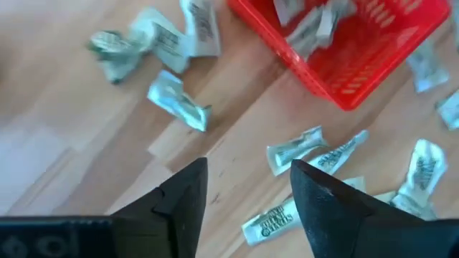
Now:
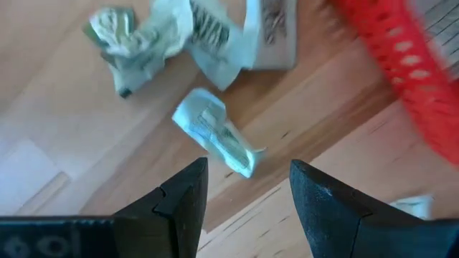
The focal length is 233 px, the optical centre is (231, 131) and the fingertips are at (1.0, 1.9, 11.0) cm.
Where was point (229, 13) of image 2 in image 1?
[176, 27]
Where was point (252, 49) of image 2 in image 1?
[193, 44]
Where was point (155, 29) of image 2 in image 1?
[133, 38]
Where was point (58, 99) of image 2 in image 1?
[67, 93]
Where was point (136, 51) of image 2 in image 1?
[121, 50]
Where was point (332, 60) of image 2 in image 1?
[244, 49]
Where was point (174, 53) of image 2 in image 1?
[145, 50]
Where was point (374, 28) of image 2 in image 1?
[264, 31]
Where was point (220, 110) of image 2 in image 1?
[178, 85]
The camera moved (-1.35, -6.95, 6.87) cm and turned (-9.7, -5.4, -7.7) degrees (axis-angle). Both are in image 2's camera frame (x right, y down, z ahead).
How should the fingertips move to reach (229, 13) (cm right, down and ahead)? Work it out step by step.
Same point in image 1: (176, 27)
Lens distortion: small
With the camera's turn undone = (176, 27) rotated by (9.7, 5.4, 7.7) degrees = (213, -28)
Parallax in y = -28 - 13 = -41 px
Pixels from centre = -28 - 131 = -159 px
Depth = (focal length * move down - pixels from centre * move ahead) / parallax = (233 * (-6.95) - (-159) * 6.87) / (-41) = (-1619.35 - (-1092.33)) / (-41) = -527.02 / (-41) = 12.9 cm
Right of the camera = (x - centre x) * depth / focal length = (229 - 231) * 12.9 / 233 = -0.1 cm
Down from the camera = (y - centre y) * depth / focal length = (13 - 131) * 12.9 / 233 = -6.5 cm
Offset = (right, down, depth) - fingertips = (-0.1, -6.5, 12.9) - (1.0, 1.9, 11.0) = (-1.1, -8.4, 1.9) cm
Between the fingers? no
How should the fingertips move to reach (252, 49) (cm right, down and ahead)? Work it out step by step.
Same point in image 1: (193, 44)
Lens distortion: small
With the camera's turn undone = (193, 44) rotated by (9.7, 5.4, 7.7) degrees = (229, -7)
Parallax in y = -7 - 49 = -56 px
Pixels from centre = -7 - 131 = -138 px
Depth = (focal length * move down - pixels from centre * move ahead) / parallax = (233 * (-6.95) - (-138) * 6.87) / (-56) = (-1619.35 - (-948.06)) / (-56) = -671.29 / (-56) = 12.0 cm
Right of the camera = (x - centre x) * depth / focal length = (252 - 231) * 12.0 / 233 = 1.1 cm
Down from the camera = (y - centre y) * depth / focal length = (49 - 131) * 12.0 / 233 = -4.2 cm
Offset = (right, down, depth) - fingertips = (1.1, -4.2, 12.0) - (1.0, 1.9, 11.0) = (0.1, -6.1, 1.0) cm
Between the fingers? no
